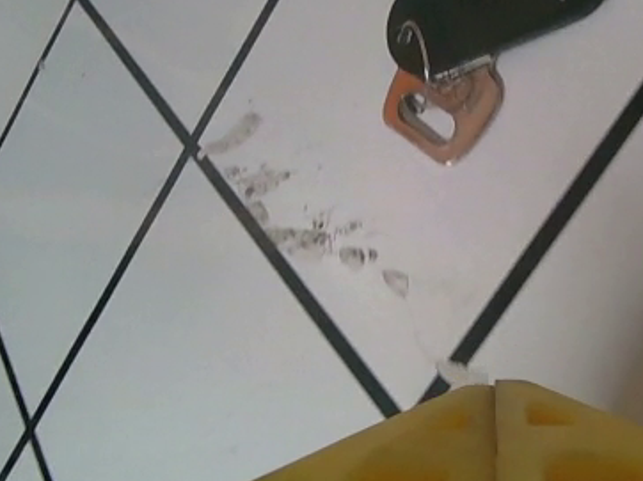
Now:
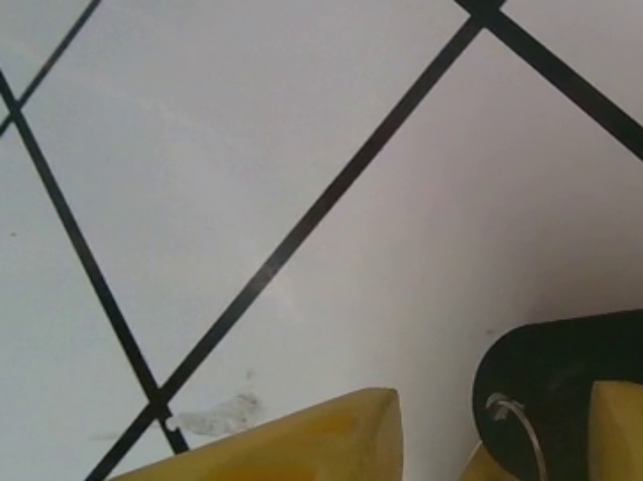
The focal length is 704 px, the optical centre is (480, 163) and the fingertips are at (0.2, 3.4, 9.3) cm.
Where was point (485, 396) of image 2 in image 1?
[398, 28]
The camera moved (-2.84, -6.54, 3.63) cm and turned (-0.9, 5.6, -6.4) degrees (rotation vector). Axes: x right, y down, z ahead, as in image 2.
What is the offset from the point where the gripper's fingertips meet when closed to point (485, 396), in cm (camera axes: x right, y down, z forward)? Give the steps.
In image 1: (398, 28)
Lens distortion: small
With the camera's turn undone = (398, 28) rotated by (0.9, -5.6, 6.4) degrees = (344, 2)
Disparity in y = 2 - 396 = -394 px
Pixels from centre = 2 - 163 = -161 px
Depth = (focal length * move down - pixels from centre * move ahead) / disparity = (704 * (-6.54) - (-161) * 3.63) / (-394) = (-4604.16 - (-584.43)) / (-394) = -4019.73 / (-394) = 10.2 cm
Right of the camera = (x - centre x) * depth / focal length = (485 - 480) * 10.2 / 704 = 0.1 cm
Down from the camera = (y - centre y) * depth / focal length = (396 - 163) * 10.2 / 704 = 3.4 cm
From the fingertips = (right, down, depth) - fingertips = (0.1, 3.4, 10.2) - (0.2, 3.4, 9.3) = (-0.1, 0.0, 0.9) cm
Between the fingers? maybe
